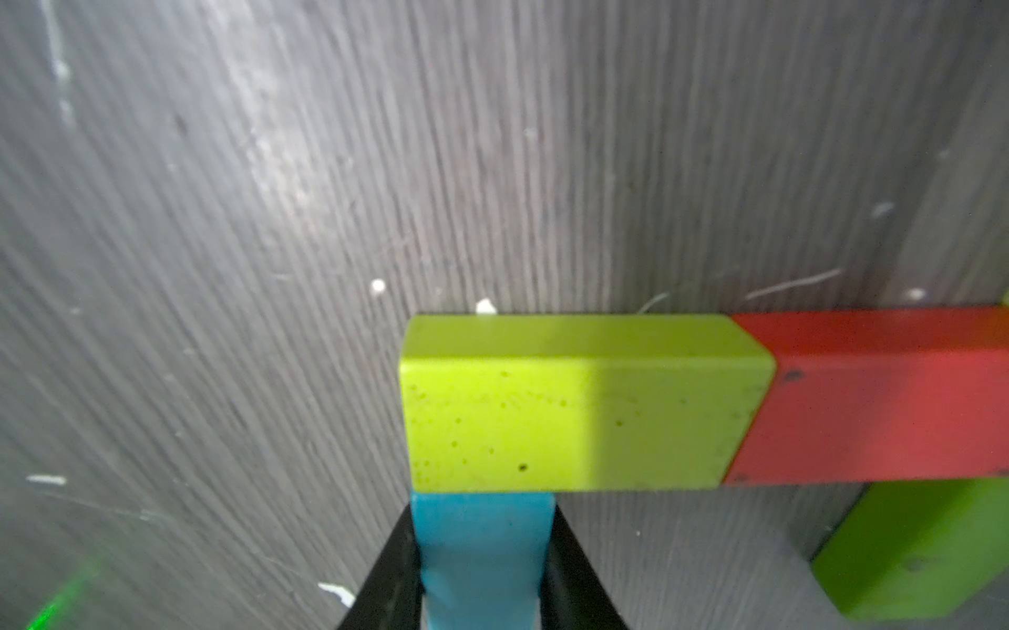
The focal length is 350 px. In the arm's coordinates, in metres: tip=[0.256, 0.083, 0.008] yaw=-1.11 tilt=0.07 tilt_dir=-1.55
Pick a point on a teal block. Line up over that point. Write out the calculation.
Teal block: at (483, 568)
Where the gripper would land: (488, 519)
Error right in the picture ≈ -0.003 m
Error up in the picture ≈ 0.006 m (as if seen from straight overhead; perspective puts the point's pixel below the landing spot)
Picture right, in the arm's axes = (cos(yaw), sin(yaw)) = (cos(-1.11), sin(-1.11)) = (0.445, -0.896)
Picture up, in the arm's axes = (-sin(yaw), cos(yaw)) = (0.896, 0.445)
Move = error right × picture right + error up × picture up = -0.003 × (0.445, -0.896) + 0.006 × (0.896, 0.445) = (0.004, 0.005) m
Goal = tip + move = (0.256, 0.083) + (0.004, 0.005) = (0.260, 0.088) m
Length of the move = √(0.004² + 0.005²) = 0.006 m
Lined up before the move (within 0.02 m)? 0.006 < 0.02, so yes
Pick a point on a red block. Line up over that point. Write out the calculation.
Red block: at (874, 391)
Where the gripper would land: (488, 519)
Error right in the picture ≈ 0.062 m
Error up in the picture ≈ 0.053 m
Picture right, in the arm's axes = (cos(yaw), sin(yaw)) = (cos(-1.11), sin(-1.11)) = (0.445, -0.896)
Picture up, in the arm's axes = (-sin(yaw), cos(yaw)) = (0.896, 0.445)
Move = error right × picture right + error up × picture up = 0.062 × (0.445, -0.896) + 0.053 × (0.896, 0.445) = (0.075, -0.032) m
Goal = tip + move = (0.256, 0.083) + (0.075, -0.032) = (0.331, 0.051) m
Length of the move = √(0.075² + (-0.032)²) = 0.082 m
Lined up before the move (within 0.02 m)? 0.082 ≥ 0.02, so no
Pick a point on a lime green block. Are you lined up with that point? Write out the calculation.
Lime green block: at (574, 404)
Where the gripper would land: (488, 519)
Error right in the picture ≈ 0.012 m
Error up in the picture ≈ 0.052 m
Picture right, in the arm's axes = (cos(yaw), sin(yaw)) = (cos(-1.11), sin(-1.11)) = (0.445, -0.896)
Picture up, in the arm's axes = (-sin(yaw), cos(yaw)) = (0.896, 0.445)
Move = error right × picture right + error up × picture up = 0.012 × (0.445, -0.896) + 0.052 × (0.896, 0.445) = (0.052, 0.012) m
Goal = tip + move = (0.256, 0.083) + (0.052, 0.012) = (0.308, 0.095) m
Length of the move = √(0.052² + 0.012²) = 0.053 m
Lined up (within 0.02 m)? 0.053 ≥ 0.02, so no
